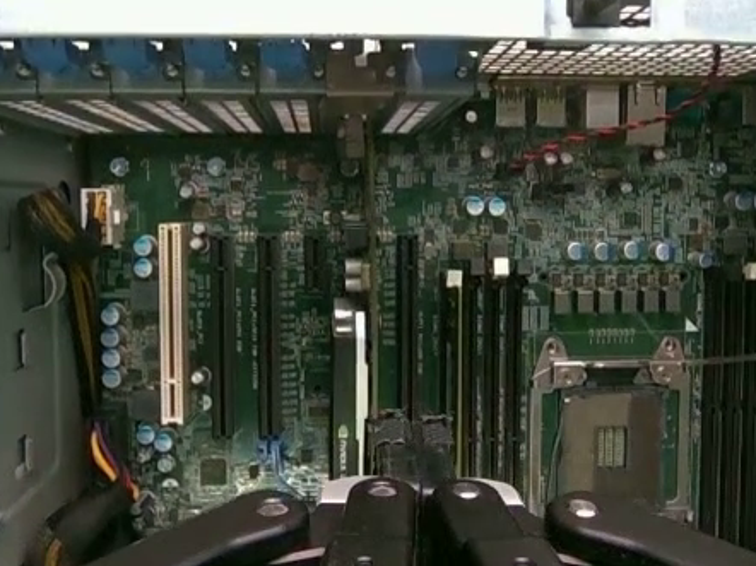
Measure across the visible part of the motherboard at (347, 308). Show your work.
True size ≈ 27.3 cm
Endpoints: (100, 314), (704, 301)
Apparent size = √((704 − 100)² + (314 − 301)²) = 604 px
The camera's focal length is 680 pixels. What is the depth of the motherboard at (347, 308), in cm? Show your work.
Distance = focal length × true size ÷ apparent size = 680 × 27.3 ÷ 604 = 30.7 cm
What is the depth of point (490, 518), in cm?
10.1
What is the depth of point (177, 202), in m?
0.296
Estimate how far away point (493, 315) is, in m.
0.303
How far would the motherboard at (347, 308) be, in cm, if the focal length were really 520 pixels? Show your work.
Distance = focal length × true size ÷ apparent size = 520 × 27.3 ÷ 604 = 23.5 cm
